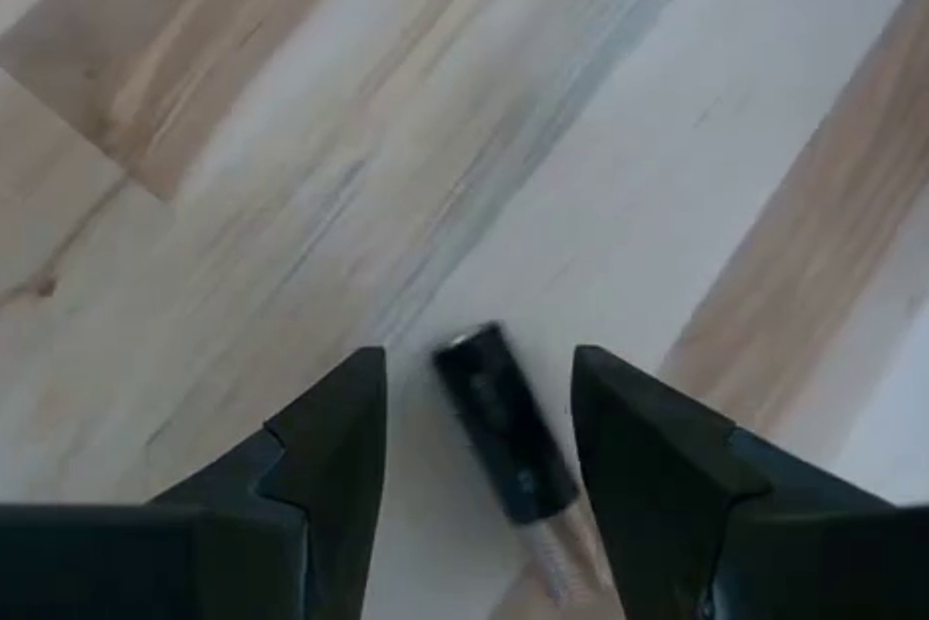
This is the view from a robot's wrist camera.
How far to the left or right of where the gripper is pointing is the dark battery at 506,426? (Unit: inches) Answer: right: 0.2
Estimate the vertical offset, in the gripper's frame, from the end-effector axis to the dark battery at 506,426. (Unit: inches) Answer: down: 0.4
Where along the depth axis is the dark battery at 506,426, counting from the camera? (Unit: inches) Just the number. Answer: 4.4
